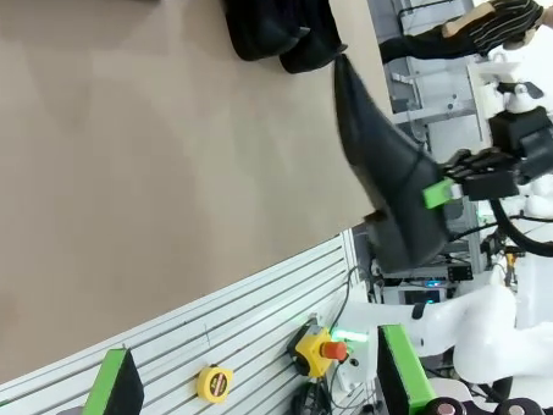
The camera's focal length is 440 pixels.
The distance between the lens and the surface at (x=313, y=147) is 74.3 cm.
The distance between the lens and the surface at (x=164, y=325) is 63.3 cm.
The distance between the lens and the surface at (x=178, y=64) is 51.7 cm.
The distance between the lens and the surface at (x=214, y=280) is 53.2 cm.
